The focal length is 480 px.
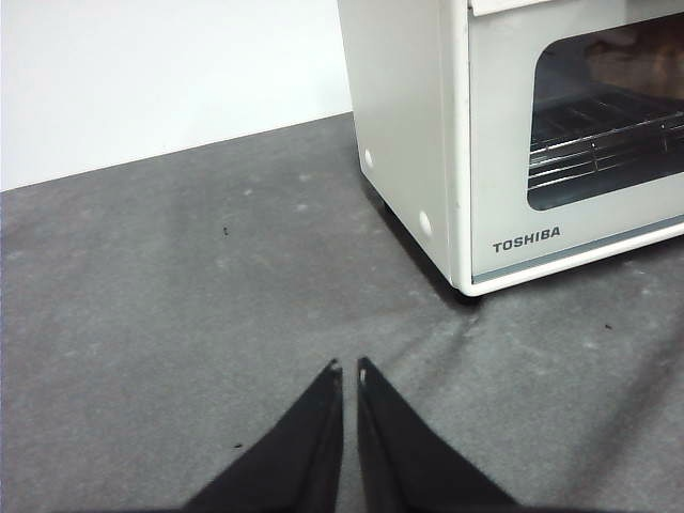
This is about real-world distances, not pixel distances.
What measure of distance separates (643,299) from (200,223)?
38.5 centimetres

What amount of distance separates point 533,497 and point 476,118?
0.172 meters

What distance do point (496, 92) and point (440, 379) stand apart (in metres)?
0.154

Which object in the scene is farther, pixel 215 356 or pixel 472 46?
pixel 215 356

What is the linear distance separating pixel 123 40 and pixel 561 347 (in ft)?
1.996

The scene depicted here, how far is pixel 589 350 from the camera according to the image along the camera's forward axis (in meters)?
0.276

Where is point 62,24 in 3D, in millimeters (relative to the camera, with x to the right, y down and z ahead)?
(-343, -278, 579)

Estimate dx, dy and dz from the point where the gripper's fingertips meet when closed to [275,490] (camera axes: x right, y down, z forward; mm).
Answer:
(-12, 3, -54)

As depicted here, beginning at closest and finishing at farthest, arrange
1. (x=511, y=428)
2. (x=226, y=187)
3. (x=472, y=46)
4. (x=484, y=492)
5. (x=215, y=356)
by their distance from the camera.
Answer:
(x=484, y=492), (x=472, y=46), (x=511, y=428), (x=215, y=356), (x=226, y=187)

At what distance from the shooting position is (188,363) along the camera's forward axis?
31.6 cm

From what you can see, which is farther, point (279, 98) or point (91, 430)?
point (279, 98)

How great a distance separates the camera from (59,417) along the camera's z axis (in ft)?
0.961

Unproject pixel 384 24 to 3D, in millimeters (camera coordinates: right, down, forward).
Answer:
(20, -135, 283)

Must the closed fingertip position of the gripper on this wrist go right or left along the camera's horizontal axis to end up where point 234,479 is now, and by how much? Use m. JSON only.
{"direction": "left", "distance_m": 0.018}

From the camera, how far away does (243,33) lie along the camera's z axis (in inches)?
25.02

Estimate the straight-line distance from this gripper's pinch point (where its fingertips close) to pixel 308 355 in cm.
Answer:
18.8

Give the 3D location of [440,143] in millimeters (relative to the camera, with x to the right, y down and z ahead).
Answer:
(47, -58, 249)

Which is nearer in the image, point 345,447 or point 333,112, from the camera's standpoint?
point 345,447

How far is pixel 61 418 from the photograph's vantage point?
0.292 m

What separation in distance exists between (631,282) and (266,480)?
31.5 centimetres

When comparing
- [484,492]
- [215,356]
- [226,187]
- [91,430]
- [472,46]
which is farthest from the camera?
[226,187]

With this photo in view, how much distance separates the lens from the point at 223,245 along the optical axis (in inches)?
17.48

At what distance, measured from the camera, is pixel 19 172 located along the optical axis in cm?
65.3

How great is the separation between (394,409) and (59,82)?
685 mm

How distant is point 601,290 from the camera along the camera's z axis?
316 mm

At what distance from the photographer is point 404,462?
0.074 metres

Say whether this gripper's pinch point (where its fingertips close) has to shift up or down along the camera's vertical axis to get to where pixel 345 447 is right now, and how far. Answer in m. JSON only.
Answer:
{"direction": "down", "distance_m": 0.067}
